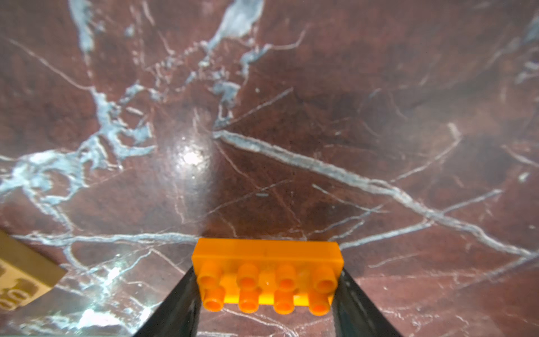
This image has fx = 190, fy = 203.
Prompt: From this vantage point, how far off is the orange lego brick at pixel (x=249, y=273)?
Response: 80 mm

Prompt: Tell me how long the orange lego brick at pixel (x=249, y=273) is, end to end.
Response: 61 mm

